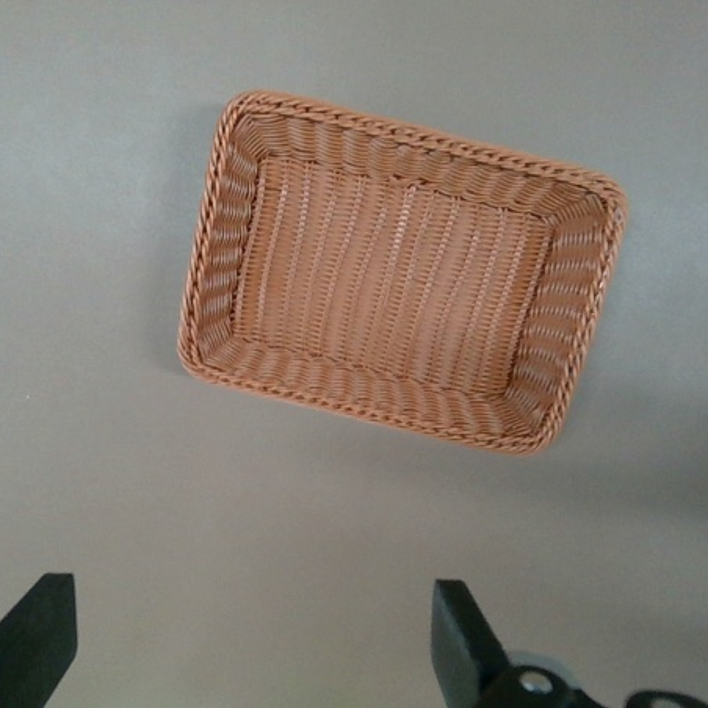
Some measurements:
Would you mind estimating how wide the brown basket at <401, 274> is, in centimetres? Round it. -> Around 34 cm.
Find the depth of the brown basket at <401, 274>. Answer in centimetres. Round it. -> Around 57 cm.
